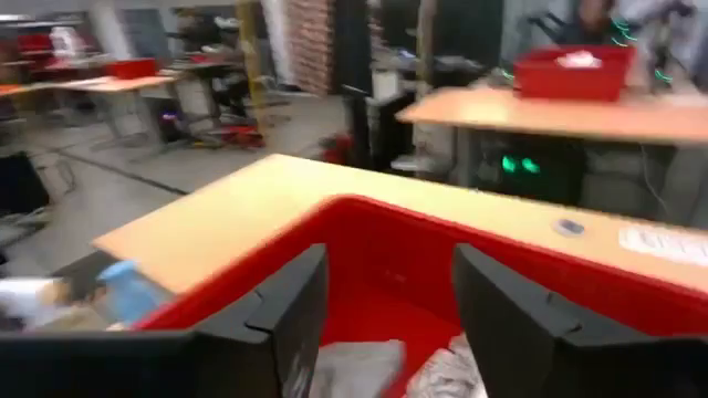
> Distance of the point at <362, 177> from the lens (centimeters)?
Approx. 120.4 cm.
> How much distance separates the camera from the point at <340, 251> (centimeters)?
Approx. 71.0 cm.
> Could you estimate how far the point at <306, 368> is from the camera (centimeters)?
Approx. 8.0 cm.
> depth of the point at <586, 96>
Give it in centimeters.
Approx. 209.2 cm.
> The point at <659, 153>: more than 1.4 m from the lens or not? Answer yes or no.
Yes.
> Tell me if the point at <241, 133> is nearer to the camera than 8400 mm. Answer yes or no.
Yes.
